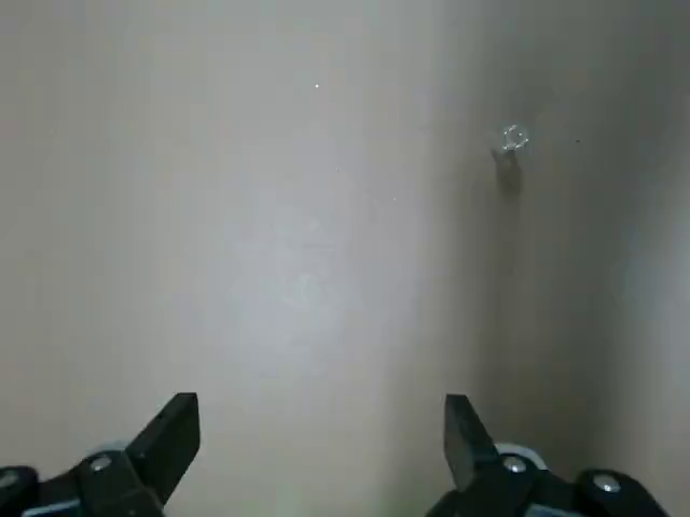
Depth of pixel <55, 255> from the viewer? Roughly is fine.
614 mm
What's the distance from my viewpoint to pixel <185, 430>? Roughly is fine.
131 mm
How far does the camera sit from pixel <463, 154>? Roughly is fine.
531 mm
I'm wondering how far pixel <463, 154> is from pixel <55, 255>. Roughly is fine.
599 mm
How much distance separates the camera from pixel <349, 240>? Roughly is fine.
568 mm
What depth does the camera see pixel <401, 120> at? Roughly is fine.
529 mm
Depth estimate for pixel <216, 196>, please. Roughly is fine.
574 mm
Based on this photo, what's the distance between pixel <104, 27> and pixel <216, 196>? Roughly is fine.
258 mm
